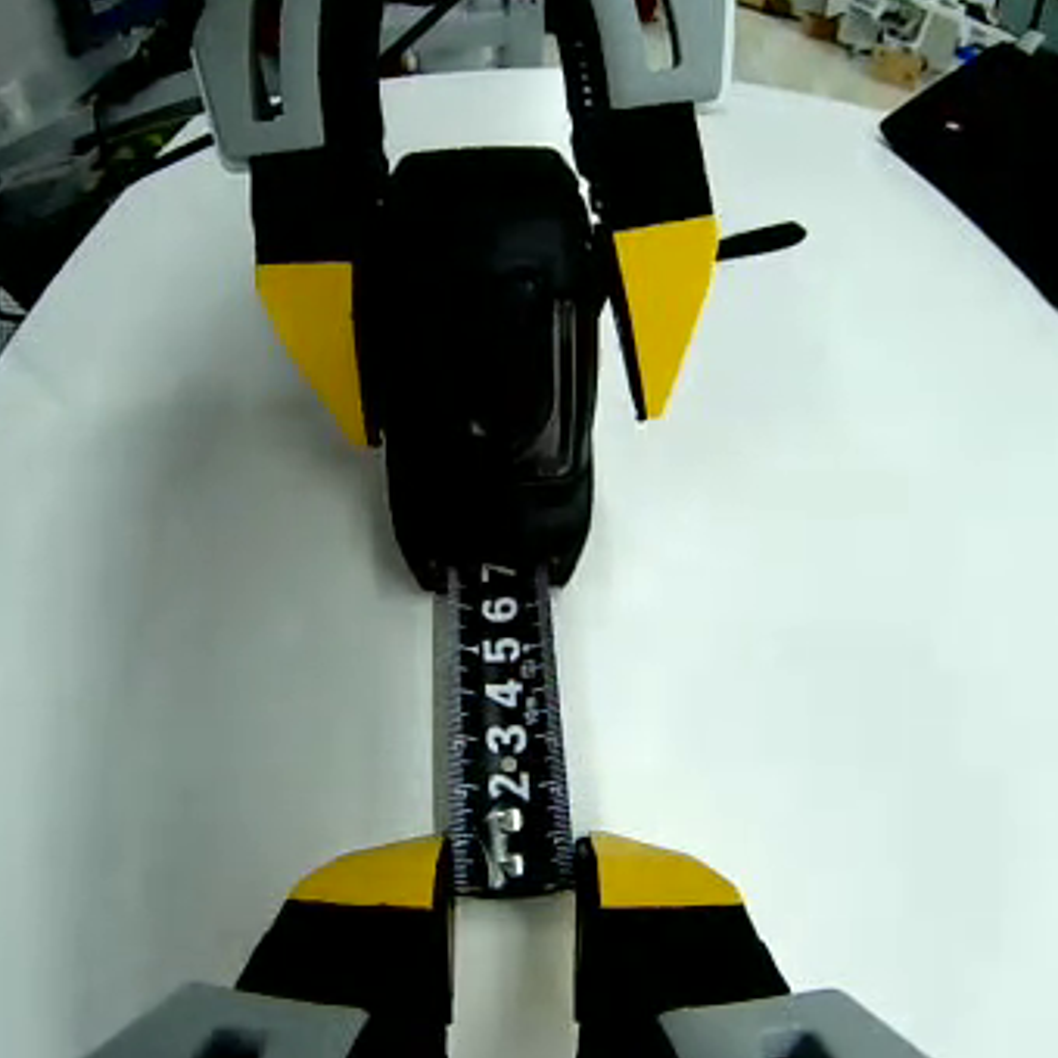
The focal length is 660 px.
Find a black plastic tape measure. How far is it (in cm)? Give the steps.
Pixel: (505, 748)
Opposite edges: (448, 731), (557, 727)
Apparent size = √((557 − 448)² + (731 − 727)²) = 109 px
True size ≈ 2.2 cm
Distance from the camera = focal length × true size / apparent size = 660 × 2.2 / 109 = 13.3 cm
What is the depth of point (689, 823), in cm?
12.9
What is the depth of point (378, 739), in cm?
14.2
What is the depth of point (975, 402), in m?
0.202
